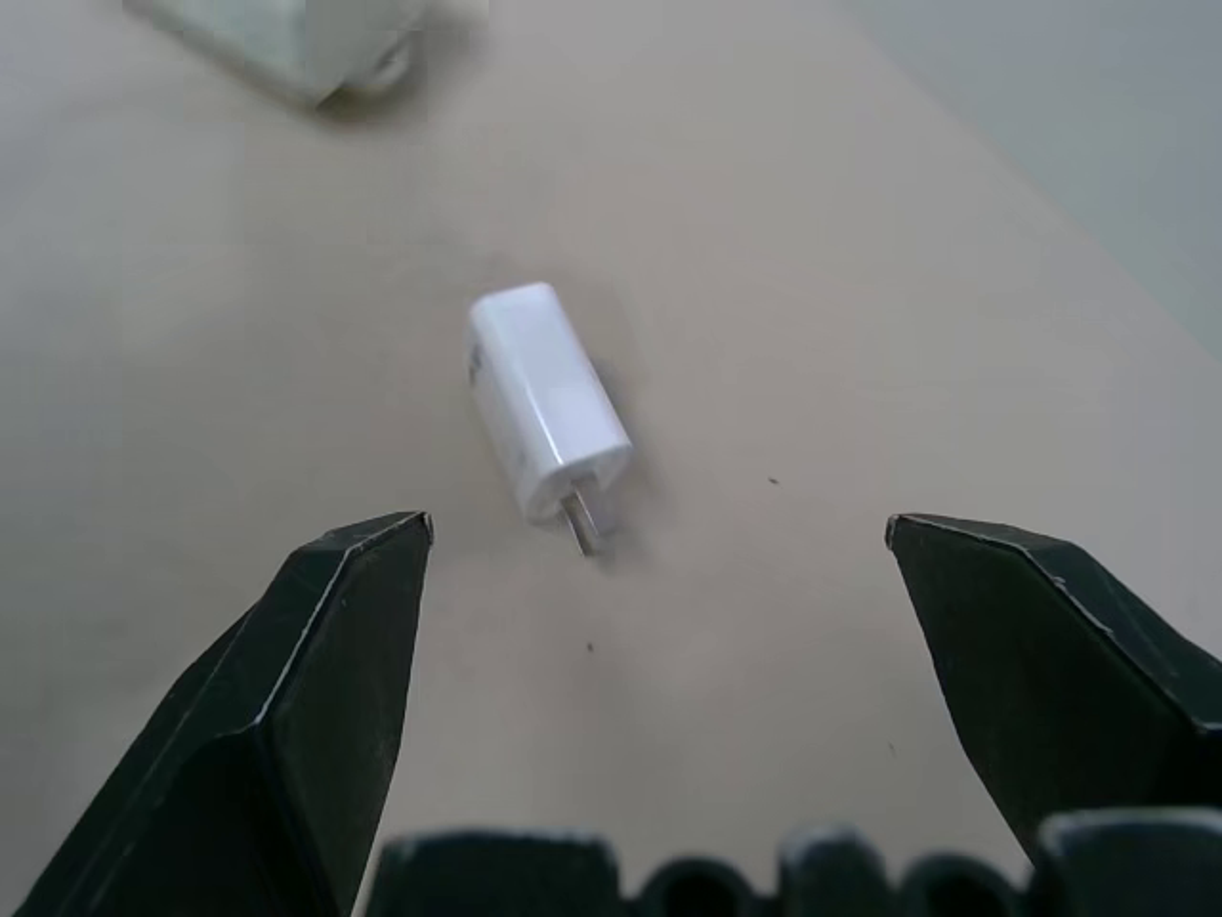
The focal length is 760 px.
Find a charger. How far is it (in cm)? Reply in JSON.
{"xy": [548, 407], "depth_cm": 17.6}
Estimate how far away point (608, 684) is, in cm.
18.0
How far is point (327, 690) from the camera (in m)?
0.07
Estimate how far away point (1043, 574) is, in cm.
7.1
